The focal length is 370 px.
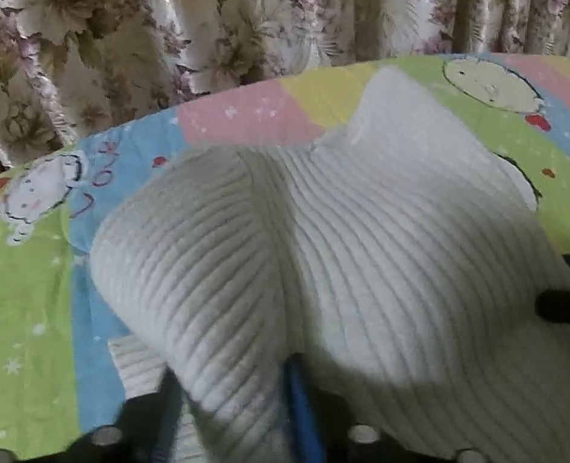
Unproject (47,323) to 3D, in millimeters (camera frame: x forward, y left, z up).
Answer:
(206, 158, -60)

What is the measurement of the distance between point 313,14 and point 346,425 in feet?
1.85

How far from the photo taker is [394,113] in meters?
0.23

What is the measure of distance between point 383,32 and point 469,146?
1.854 ft

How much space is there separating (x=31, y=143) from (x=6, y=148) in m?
0.05

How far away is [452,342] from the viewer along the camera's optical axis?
122mm

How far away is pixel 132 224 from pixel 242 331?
64 mm

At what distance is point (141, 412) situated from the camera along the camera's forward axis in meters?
0.08

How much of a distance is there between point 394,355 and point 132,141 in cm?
31.7

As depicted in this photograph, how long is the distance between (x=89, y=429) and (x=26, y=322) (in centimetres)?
9.9

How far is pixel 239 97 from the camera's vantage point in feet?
1.22

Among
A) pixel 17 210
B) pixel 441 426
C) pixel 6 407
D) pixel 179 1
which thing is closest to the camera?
pixel 441 426

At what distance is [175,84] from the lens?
0.58 m

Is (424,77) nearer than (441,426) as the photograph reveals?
No

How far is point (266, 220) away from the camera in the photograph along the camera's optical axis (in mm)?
158

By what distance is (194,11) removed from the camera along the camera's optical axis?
1.542 ft

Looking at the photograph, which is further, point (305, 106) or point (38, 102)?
point (38, 102)

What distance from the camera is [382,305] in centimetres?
12.8

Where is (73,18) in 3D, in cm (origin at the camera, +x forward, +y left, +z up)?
(40.6, 28.6, 31.8)

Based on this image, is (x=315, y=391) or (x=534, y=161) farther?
(x=534, y=161)

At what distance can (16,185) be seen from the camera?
31.4 cm

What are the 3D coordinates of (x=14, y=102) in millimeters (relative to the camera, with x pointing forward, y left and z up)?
(466, 434, 229)

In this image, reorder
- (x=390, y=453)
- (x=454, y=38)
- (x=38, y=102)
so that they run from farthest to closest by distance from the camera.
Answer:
(x=454, y=38) → (x=38, y=102) → (x=390, y=453)
